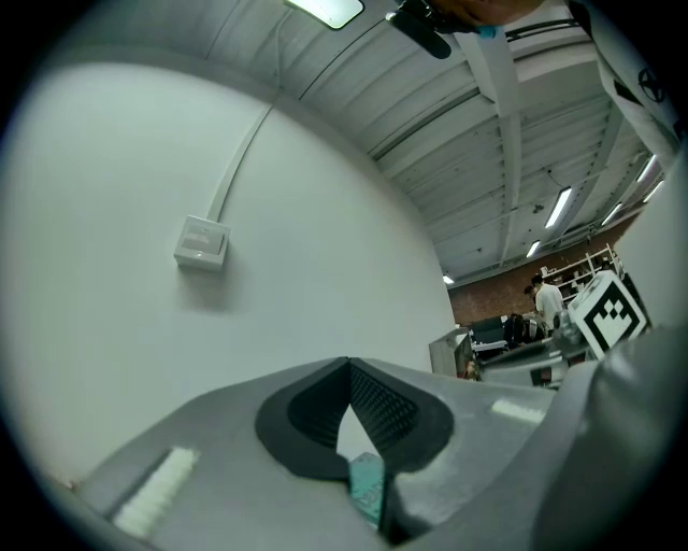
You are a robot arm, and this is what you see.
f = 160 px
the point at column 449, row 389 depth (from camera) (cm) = 5.4
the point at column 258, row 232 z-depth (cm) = 34.6
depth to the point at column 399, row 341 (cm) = 62.1
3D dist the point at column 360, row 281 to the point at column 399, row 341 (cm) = 30.5
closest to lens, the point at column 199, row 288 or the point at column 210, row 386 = point at column 210, row 386
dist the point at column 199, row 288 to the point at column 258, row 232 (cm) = 17.8
